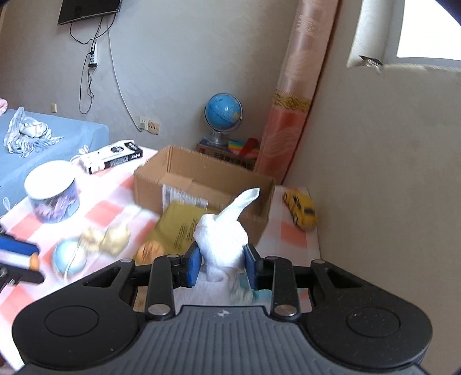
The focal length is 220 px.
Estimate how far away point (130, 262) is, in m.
0.086
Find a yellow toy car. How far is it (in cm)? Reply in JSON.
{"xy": [301, 212], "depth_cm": 41.4}
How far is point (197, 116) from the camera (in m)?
1.283
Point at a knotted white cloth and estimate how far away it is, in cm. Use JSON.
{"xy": [222, 234], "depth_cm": 13.4}
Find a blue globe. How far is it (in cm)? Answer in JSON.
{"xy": [223, 112], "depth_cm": 104.8}
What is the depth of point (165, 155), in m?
0.429
